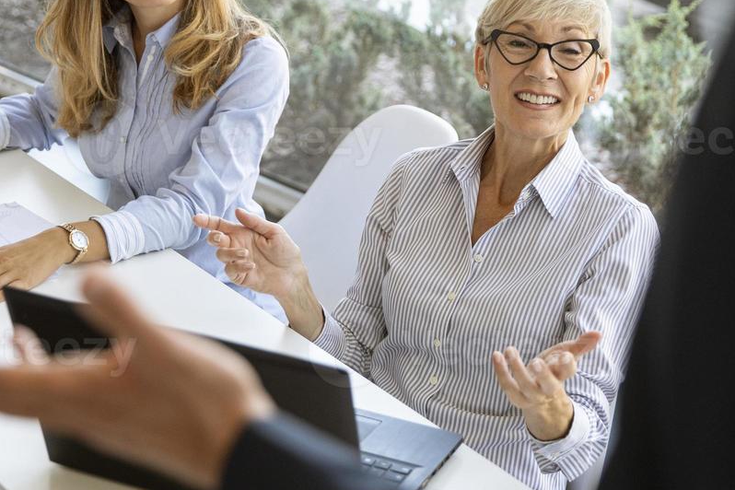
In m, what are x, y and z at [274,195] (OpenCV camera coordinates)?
(-0.35, -0.19, 4.45)

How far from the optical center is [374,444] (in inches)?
65.9

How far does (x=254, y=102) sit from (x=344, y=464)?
2.10 metres

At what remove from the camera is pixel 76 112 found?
2.81m

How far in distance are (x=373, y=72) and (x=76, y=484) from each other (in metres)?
2.78

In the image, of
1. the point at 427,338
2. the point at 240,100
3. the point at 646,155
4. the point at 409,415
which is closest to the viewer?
the point at 409,415

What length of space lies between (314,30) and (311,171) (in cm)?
52

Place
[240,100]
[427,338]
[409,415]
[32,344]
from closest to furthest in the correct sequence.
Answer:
[32,344] < [409,415] < [427,338] < [240,100]

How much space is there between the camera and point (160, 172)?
2.72m

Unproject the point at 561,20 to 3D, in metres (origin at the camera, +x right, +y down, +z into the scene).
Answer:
(0.37, -0.43, 2.20)

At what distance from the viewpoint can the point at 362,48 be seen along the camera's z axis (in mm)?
4142

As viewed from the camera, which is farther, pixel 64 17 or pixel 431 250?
pixel 64 17

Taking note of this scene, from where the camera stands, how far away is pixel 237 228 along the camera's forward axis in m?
2.14

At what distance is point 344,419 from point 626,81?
2.30 meters

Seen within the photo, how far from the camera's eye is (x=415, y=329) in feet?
7.17

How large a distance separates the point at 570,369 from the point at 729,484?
1198 millimetres

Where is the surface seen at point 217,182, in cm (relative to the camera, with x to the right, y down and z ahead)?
(-33, -14, 255)

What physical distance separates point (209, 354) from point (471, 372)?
1.56m

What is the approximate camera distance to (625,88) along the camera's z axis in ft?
11.3

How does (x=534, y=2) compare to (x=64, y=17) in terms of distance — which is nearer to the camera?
(x=534, y=2)

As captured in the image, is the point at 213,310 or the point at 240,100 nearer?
the point at 213,310

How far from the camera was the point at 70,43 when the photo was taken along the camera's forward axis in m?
2.83

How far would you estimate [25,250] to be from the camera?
213 cm
